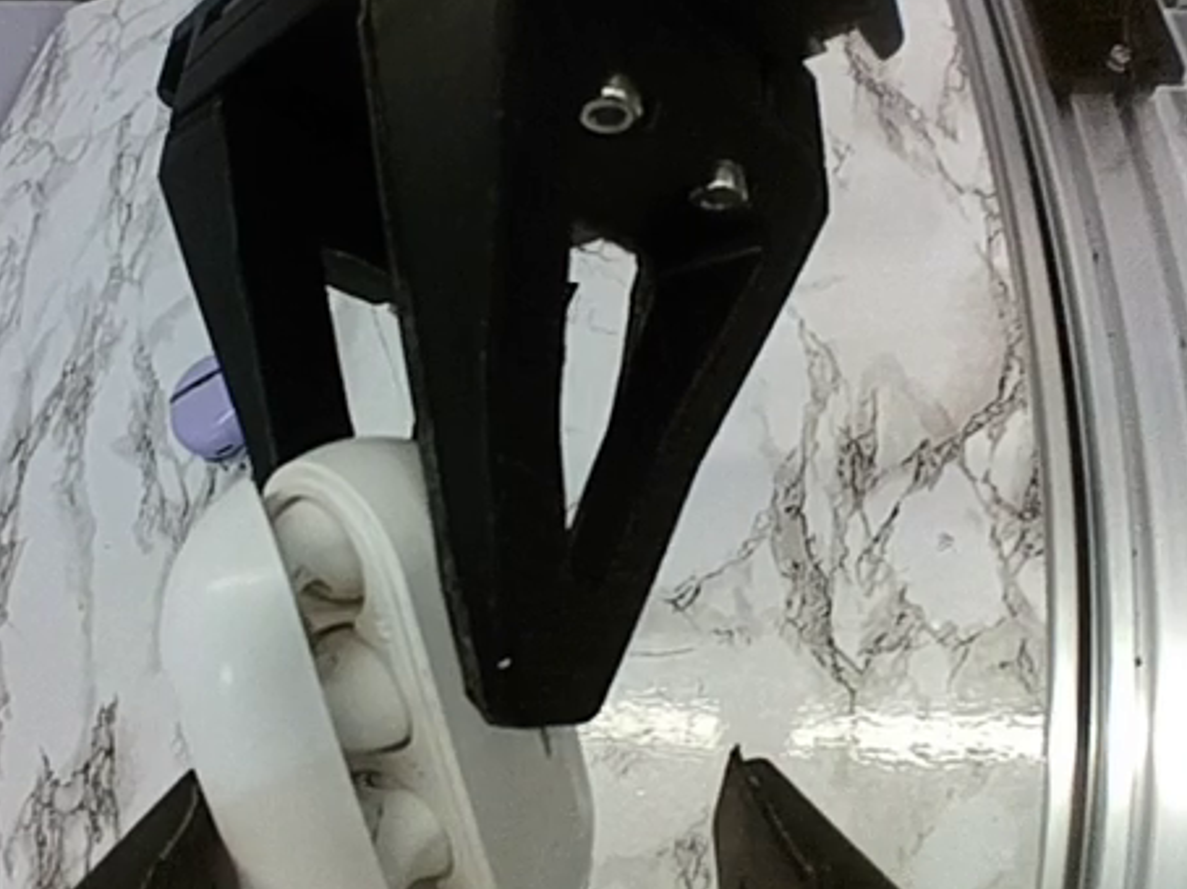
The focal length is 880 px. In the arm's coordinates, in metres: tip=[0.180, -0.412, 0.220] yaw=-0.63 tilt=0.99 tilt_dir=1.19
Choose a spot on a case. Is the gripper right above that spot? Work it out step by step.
Case: pixel (234, 675)
Where the gripper would land: (479, 812)
Error right in the image ≈ -0.012 m
Error up in the image ≈ 0.012 m
Image right, in the arm's axes = (cos(yaw), sin(yaw)) = (cos(-0.63), sin(-0.63)) = (0.808, -0.589)
Image up, in the arm's axes = (-sin(yaw), cos(yaw)) = (0.589, 0.808)
Move = error right × image right + error up × image up = -0.012 × (0.808, -0.589) + 0.012 × (0.589, 0.808) = (-0.003, 0.017) m
New position = tip + move = (0.180, -0.412) + (-0.003, 0.017) = (0.177, -0.395) m
Length of the move = √((-0.003)² + 0.017²) = 0.017 m
Lined up (within 0.02 m)? 0.017 < 0.02, so yes
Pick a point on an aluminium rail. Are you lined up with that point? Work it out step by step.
Aluminium rail: pixel (1122, 492)
Where the gripper would land: (479, 812)
Error right in the image ≈ 0.161 m
Error up in the image ≈ 0.076 m
Image right, in the arm's axes = (cos(yaw), sin(yaw)) = (cos(-0.63), sin(-0.63)) = (0.808, -0.589)
Image up, in the arm's axes = (-sin(yaw), cos(yaw)) = (0.589, 0.808)
Move = error right × image right + error up × image up = 0.161 × (0.808, -0.589) + 0.076 × (0.589, 0.808) = (0.175, -0.033) m
New position = tip + move = (0.180, -0.412) + (0.175, -0.033) = (0.355, -0.445) m
Length of the move = √(0.175² + (-0.033)²) = 0.178 m
Lined up (within 0.02 m)? 0.178 ≥ 0.02, so no
